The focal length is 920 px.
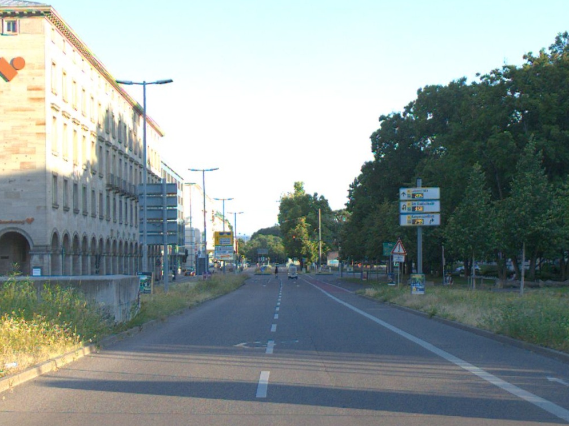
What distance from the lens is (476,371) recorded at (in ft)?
47.8

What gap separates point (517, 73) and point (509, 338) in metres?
44.0

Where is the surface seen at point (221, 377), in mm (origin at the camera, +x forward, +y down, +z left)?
(13352, 2287, 913)

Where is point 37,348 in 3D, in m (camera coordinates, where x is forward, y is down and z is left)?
(15.04, 2.13, 4.06)

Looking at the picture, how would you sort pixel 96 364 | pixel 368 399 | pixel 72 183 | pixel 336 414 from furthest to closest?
1. pixel 72 183
2. pixel 96 364
3. pixel 368 399
4. pixel 336 414

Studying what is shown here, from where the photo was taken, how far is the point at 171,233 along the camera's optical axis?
43.5 meters

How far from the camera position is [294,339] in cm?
2124

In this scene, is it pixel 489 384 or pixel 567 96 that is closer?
pixel 489 384

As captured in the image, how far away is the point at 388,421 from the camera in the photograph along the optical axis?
9393 millimetres

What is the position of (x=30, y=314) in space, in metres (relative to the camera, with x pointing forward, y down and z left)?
(18.11, 1.91, 5.02)

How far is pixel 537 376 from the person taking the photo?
45.4 feet

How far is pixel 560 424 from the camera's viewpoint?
941 cm

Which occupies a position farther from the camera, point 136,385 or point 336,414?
point 136,385

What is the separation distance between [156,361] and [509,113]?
56319 millimetres

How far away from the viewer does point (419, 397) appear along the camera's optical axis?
1146 centimetres

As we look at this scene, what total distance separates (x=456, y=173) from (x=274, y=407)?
54.3m

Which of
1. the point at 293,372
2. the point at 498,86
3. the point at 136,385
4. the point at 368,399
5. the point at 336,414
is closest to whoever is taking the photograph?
the point at 336,414

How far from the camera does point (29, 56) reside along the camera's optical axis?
6844cm

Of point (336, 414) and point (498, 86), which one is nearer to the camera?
point (336, 414)

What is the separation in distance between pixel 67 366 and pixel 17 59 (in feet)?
192

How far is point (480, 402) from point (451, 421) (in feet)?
5.41

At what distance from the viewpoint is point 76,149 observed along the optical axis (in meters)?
78.5

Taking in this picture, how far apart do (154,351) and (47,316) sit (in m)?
2.15
